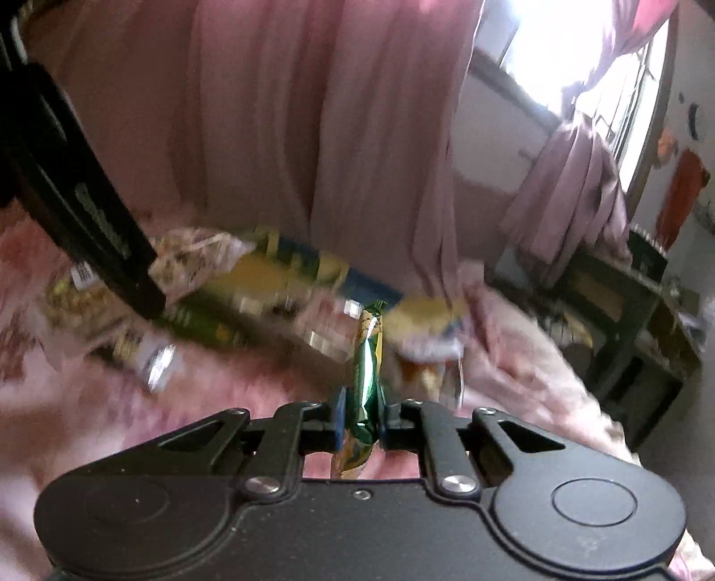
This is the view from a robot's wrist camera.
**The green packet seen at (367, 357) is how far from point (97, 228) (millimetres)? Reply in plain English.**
Straight-line distance, point (97, 228) to the green packet seen at (367, 357): 115 millimetres.

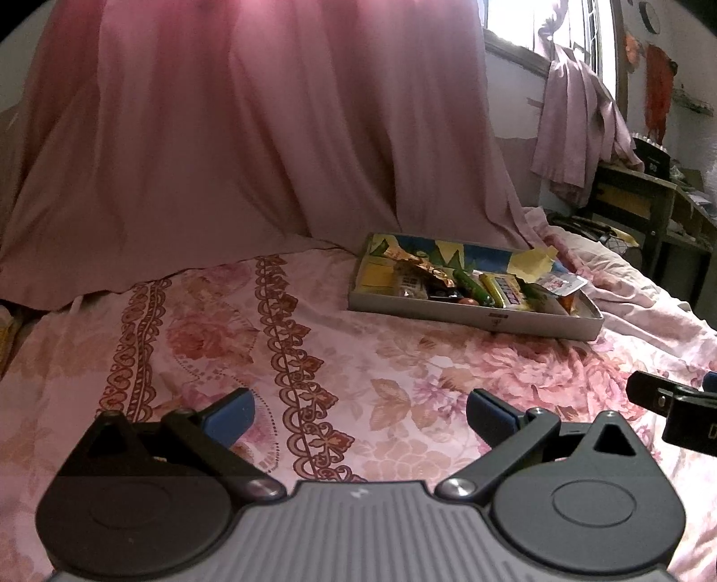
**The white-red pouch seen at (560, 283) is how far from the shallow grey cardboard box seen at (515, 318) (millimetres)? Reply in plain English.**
Straight-line distance, the shallow grey cardboard box seen at (515, 318) to the white-red pouch seen at (560, 283): 114 millimetres.

